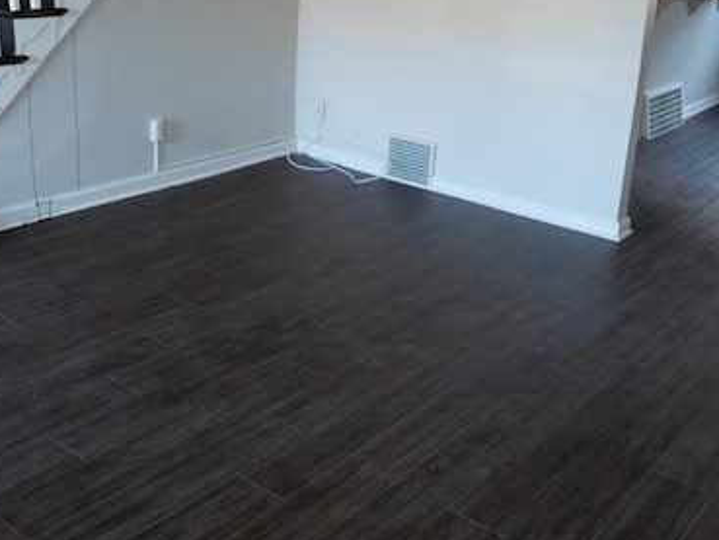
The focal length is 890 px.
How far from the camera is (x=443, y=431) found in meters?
3.06

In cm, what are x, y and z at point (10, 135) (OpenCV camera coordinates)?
(-175, -67, 428)

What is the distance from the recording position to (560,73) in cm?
478

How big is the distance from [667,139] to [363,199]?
10.2 ft

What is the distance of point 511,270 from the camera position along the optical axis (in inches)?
174

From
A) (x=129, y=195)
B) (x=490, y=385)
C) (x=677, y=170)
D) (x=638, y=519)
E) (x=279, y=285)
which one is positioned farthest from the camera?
(x=677, y=170)

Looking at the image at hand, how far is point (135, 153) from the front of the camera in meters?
4.95

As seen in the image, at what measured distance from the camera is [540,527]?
2643 mm

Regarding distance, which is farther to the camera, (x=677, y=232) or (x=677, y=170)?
(x=677, y=170)

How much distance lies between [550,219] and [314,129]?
175cm

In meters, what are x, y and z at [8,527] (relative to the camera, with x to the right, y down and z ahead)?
(-0.96, 0.70, 2.41)

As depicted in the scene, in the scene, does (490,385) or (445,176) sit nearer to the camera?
(490,385)

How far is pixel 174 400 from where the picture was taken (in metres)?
3.08

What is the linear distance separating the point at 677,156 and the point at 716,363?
3.33 m

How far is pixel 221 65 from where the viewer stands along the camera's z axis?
5.30 meters

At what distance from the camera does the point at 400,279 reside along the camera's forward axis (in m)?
4.20

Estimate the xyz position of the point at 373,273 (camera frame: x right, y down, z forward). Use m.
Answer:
(0.06, 0.02, 4.24)

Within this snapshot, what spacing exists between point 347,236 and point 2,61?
6.32ft

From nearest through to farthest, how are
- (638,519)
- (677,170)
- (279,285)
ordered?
(638,519) → (279,285) → (677,170)

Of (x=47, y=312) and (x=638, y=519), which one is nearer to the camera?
(x=638, y=519)

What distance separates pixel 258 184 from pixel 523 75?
1677 millimetres

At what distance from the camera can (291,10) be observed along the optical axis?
5670 millimetres

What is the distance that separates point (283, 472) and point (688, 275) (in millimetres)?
2596
